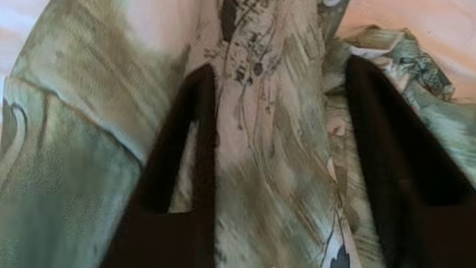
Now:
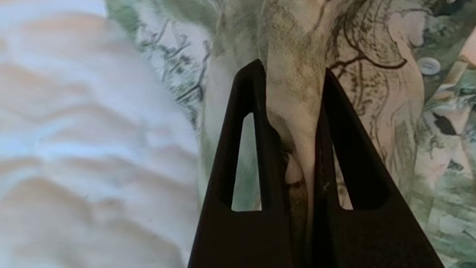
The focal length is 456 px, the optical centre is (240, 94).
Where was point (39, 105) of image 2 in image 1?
[7, 57]
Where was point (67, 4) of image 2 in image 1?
out of view
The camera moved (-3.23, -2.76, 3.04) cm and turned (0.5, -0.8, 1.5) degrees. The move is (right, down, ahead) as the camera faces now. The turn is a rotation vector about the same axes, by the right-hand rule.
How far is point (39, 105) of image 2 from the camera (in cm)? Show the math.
Same point in image 1: (7, 57)
Lens distortion: small
Corrected for the turn = (7, 57) rotated by (-0.5, 0.8, -1.5) degrees = (14, 67)
Shift in y = 67 − 105 = -38 px
Pixels from centre = 67 − 94 = -27 px
Depth = (focal length × move down − pixels from centre × move ahead) / shift = (456 × (-2.76) − (-27) × 3.04) / (-38) = (-1258.56 − (-82.08)) / (-38) = -1176.48 / (-38) = 31.0 cm
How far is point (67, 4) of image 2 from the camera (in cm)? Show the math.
Same point in image 1: out of view, so can't triangulate
Estimated depth ≈ 34.0 cm
